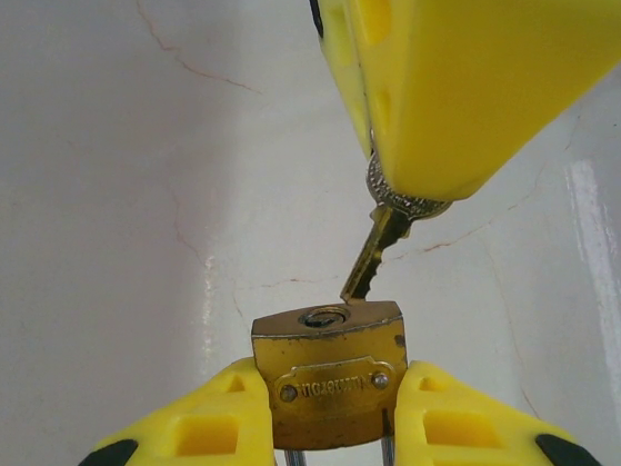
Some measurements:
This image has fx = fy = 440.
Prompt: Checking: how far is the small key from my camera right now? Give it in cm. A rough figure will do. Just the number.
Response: 8

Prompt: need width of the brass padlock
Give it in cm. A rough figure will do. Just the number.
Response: 3

